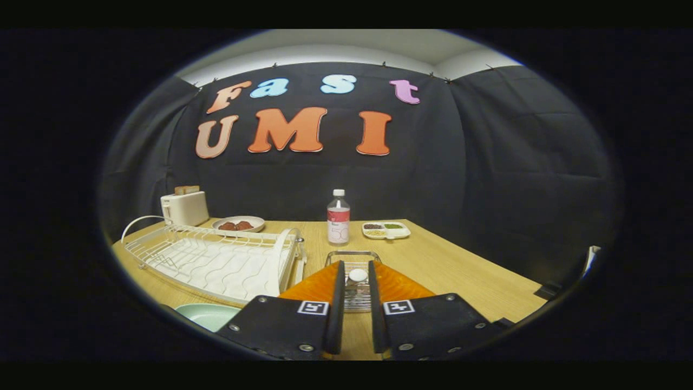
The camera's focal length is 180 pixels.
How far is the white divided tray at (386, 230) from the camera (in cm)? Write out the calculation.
True size ≈ 16.5 cm
Edge pixels: (362, 231), (410, 231)
Size in the image = 410 - 362 = 48 px
Distance = focal length · true size / size in the image = 180 · 16.5 / 48 = 61.9 cm
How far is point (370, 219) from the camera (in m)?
0.788
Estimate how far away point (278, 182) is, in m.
0.698
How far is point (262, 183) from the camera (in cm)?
68.7
